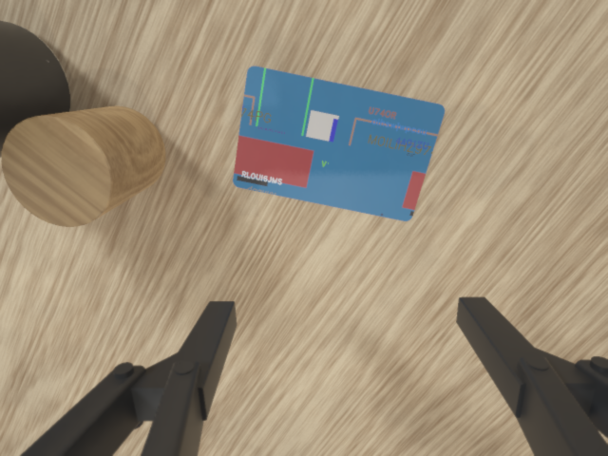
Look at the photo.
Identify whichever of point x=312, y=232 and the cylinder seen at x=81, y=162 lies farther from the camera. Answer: point x=312, y=232
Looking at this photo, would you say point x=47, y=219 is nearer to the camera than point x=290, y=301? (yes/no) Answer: yes
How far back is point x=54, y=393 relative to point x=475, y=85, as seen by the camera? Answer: about 2.9 inches
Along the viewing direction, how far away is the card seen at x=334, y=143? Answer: about 7.0 inches
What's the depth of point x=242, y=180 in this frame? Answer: about 7.4 inches
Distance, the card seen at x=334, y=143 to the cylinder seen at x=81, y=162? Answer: about 3.9 inches
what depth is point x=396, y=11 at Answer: about 6.3 inches
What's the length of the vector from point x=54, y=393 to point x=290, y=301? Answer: about 6.3 inches
